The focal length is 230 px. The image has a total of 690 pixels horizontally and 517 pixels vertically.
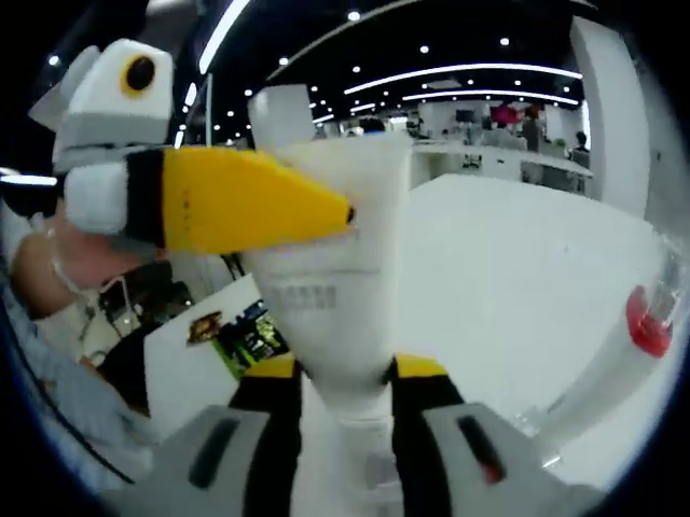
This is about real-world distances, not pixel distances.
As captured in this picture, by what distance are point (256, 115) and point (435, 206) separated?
4.467 m

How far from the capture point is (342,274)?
0.204 feet

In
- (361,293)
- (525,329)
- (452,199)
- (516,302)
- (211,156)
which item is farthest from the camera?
(452,199)

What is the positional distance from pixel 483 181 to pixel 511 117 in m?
3.859

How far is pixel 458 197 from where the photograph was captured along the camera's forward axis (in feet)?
1.905

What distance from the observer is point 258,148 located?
3952 mm

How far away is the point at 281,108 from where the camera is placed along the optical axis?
348.0cm

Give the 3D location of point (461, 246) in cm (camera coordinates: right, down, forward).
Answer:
(19.8, -1.8, 34.9)

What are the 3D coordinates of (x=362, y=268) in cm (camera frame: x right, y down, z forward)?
(0.5, 0.3, 6.1)

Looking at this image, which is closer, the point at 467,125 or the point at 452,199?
the point at 452,199

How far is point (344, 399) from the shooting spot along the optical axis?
104 millimetres

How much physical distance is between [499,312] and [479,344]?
0.055 meters

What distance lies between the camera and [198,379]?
195 mm

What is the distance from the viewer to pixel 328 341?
0.251ft

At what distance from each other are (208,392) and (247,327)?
0.346 feet

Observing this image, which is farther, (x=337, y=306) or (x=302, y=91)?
(x=302, y=91)

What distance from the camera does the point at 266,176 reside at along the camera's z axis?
45mm

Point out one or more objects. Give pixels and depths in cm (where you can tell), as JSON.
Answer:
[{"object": "table", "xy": [518, 269], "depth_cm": 26.2}, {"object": "pump bottle", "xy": [636, 345]}, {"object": "white tube", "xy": [334, 259], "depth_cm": 6.0}]
